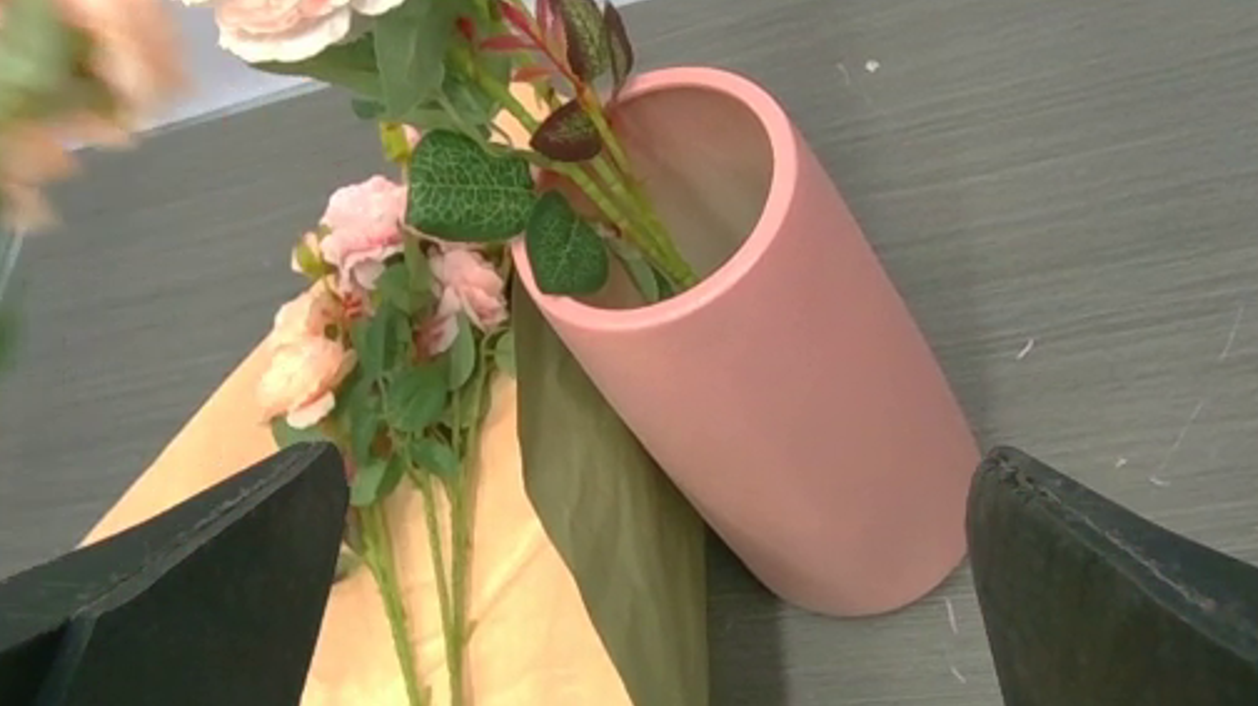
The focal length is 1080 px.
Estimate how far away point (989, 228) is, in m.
0.57
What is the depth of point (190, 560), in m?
0.10
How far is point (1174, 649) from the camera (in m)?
0.09
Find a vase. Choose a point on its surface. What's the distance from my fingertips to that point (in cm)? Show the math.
Where the fingertips would meet: pixel (646, 472), depth ≈ 14.9 cm
Vase: pixel (772, 382), depth ≈ 31.4 cm
Ahead = object depth - fingertip depth = 31.4 - 14.9 = 16.5 cm
Right of the fingertips ≈ 3.3 cm
Down from the fingertips ≈ -0.6 cm
Straight-line distance = √(ahead² + right² + down²) = √(16.5² + 3.3² + (-0.6)²) = 16.8 cm
